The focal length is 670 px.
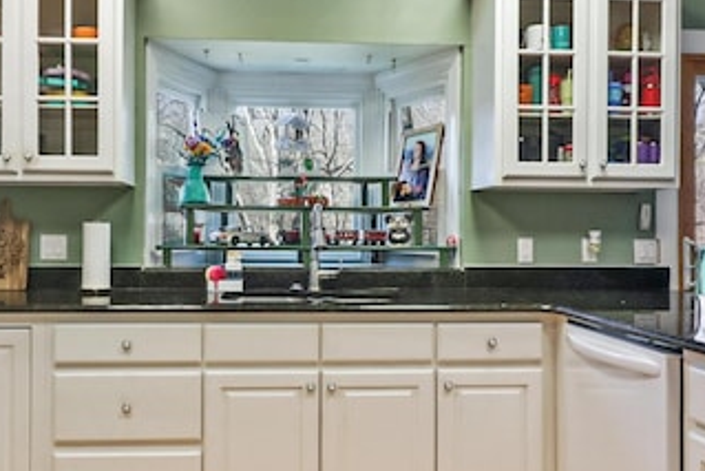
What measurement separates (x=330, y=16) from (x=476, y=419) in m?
1.78

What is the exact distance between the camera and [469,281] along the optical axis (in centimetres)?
306

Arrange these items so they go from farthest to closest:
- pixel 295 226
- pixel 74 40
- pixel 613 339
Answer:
pixel 295 226, pixel 74 40, pixel 613 339

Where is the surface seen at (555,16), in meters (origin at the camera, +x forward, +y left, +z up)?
(2.86, -0.82, 0.89)

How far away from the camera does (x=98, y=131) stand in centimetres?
253

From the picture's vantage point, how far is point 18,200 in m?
2.76

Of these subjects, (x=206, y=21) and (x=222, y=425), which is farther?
(x=206, y=21)

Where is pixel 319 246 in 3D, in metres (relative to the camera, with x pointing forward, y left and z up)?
(2.89, 0.15, -0.05)

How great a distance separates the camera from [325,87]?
3328 mm

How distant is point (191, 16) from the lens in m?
2.87

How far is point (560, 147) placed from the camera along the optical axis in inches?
112

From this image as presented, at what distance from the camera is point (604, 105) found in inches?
112

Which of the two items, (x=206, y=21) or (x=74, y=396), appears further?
(x=206, y=21)

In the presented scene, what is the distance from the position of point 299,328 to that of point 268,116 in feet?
4.31

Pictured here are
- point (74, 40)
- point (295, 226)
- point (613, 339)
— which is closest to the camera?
point (613, 339)

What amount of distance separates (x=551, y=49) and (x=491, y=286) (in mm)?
1029

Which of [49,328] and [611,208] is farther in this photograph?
[611,208]

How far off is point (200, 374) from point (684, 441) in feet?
4.77

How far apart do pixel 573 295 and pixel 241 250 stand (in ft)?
4.69

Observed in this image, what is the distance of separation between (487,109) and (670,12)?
82 centimetres

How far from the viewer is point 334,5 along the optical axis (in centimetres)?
297

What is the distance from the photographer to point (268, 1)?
292 cm

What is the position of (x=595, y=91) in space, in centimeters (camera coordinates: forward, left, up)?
(283, -97, 58)
